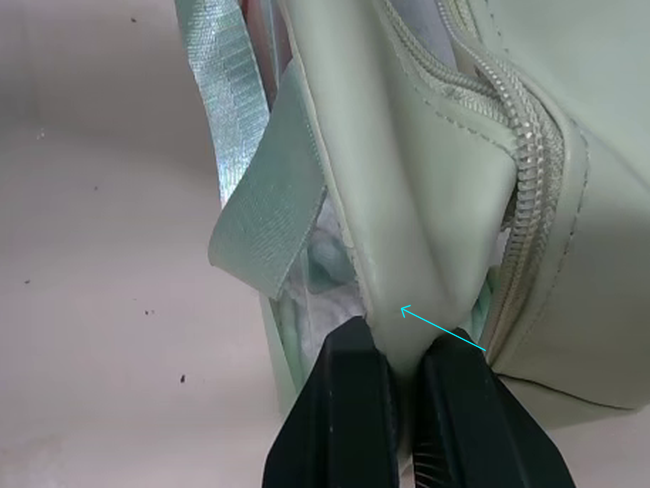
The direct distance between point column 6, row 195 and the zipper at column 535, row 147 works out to 22.5cm.
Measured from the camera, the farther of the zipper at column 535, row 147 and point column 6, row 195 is point column 6, row 195.
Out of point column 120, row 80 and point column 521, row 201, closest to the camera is point column 521, row 201.
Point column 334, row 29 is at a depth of 8.2cm.
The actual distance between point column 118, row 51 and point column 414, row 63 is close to 21.9cm.
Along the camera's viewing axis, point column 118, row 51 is 27.2cm out.
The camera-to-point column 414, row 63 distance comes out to 9.5cm.
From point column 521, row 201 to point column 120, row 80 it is 22.9cm.
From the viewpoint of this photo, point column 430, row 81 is 9.4cm away.
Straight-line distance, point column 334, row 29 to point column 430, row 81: 2.0cm.
